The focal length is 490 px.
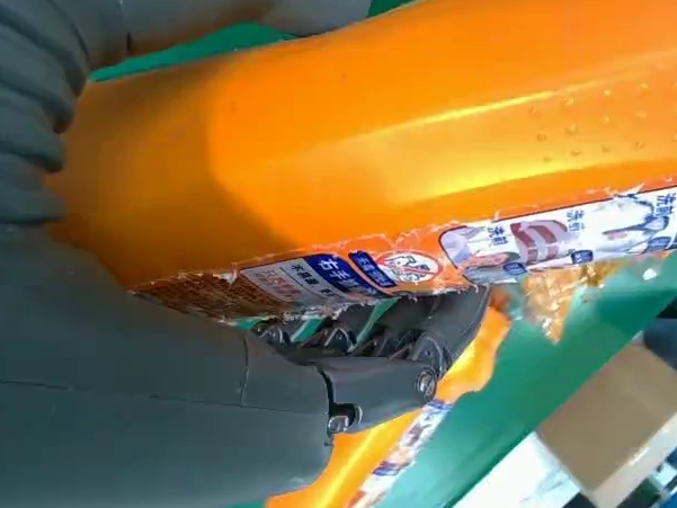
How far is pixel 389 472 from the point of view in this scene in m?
0.40

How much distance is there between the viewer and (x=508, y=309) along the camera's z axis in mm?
386

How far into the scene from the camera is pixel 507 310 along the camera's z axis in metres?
0.39

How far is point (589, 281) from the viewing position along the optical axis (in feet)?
1.72

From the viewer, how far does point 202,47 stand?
0.23 m
